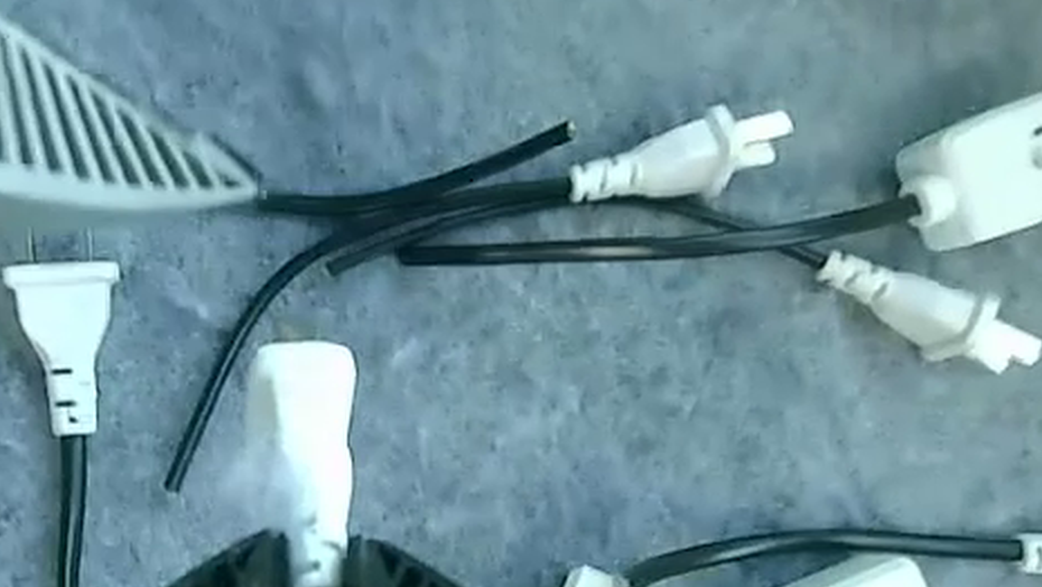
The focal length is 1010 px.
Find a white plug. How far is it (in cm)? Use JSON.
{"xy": [944, 321], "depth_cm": 23.9}
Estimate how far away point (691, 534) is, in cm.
24.1
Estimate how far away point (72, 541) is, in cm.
21.8
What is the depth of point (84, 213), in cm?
12.0
